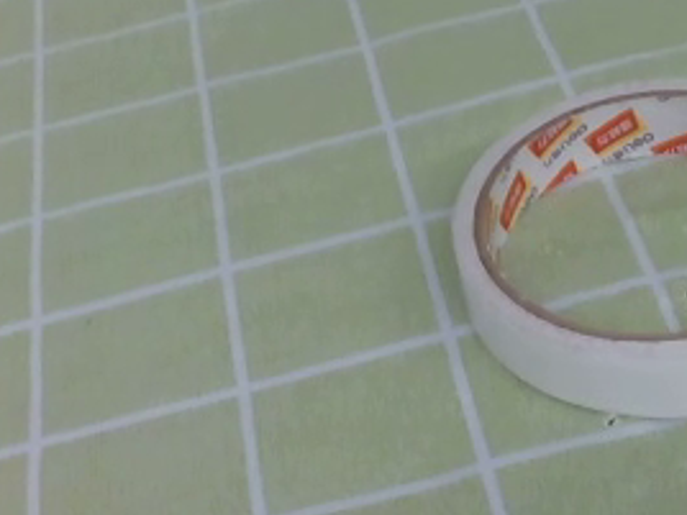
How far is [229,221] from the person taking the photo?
15.48 inches

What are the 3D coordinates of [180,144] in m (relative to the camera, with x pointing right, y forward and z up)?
(-0.044, 0.421, 0.030)

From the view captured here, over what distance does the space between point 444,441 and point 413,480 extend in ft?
0.04

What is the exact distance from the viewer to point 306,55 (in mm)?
441

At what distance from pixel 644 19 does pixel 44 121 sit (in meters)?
0.17

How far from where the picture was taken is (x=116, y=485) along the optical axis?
13.22 inches

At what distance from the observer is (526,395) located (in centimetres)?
33.0

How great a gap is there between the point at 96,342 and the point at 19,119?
0.10m

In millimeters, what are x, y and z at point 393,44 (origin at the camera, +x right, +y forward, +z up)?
(14, 436, 60)

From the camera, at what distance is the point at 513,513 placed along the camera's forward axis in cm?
30.8

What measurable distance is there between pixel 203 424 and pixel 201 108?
0.12 metres

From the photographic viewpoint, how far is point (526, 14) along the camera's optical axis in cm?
43.3

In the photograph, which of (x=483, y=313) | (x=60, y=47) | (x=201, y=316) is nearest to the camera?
(x=483, y=313)

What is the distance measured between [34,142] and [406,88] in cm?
10.5

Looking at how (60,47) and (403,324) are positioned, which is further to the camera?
(60,47)

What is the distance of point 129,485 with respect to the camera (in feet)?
1.10

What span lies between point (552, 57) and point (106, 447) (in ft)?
0.53

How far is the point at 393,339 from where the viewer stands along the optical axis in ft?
1.15

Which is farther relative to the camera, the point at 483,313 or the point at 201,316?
the point at 201,316

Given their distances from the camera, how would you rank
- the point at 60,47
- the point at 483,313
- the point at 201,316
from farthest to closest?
the point at 60,47 → the point at 201,316 → the point at 483,313

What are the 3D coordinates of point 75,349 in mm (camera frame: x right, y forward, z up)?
(-63, 370, -21)

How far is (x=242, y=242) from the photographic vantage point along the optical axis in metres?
0.39
